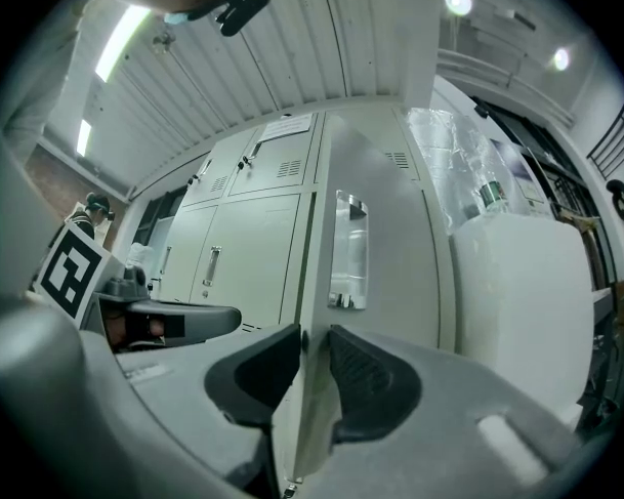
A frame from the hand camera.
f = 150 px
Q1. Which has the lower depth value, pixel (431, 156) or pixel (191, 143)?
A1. pixel (431, 156)

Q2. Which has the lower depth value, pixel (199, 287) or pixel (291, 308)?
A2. pixel (291, 308)

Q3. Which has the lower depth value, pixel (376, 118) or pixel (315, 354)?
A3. pixel (315, 354)

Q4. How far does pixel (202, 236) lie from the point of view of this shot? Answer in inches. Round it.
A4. 17

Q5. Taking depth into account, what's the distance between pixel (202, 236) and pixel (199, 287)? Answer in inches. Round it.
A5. 6

